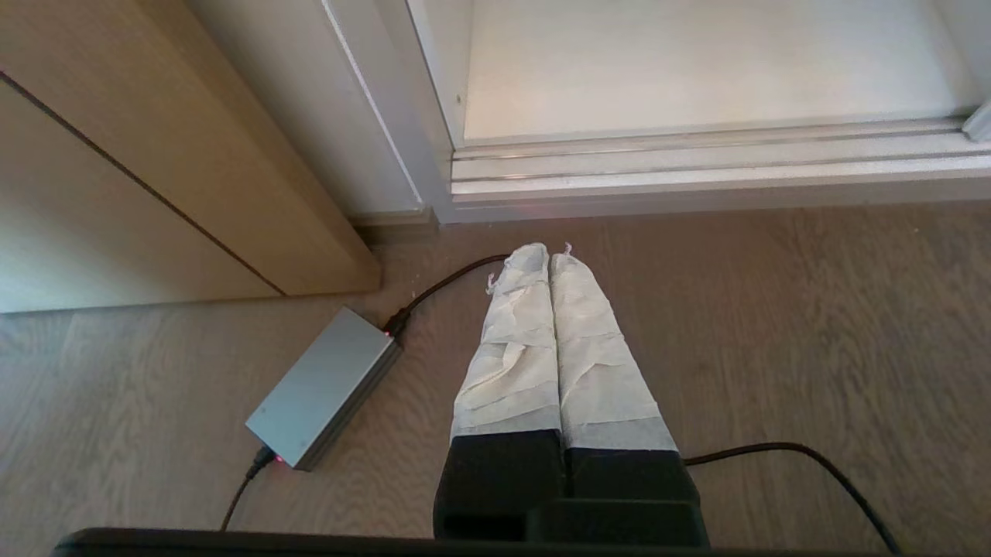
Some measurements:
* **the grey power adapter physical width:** 109 mm.
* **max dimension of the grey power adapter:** 211 mm.
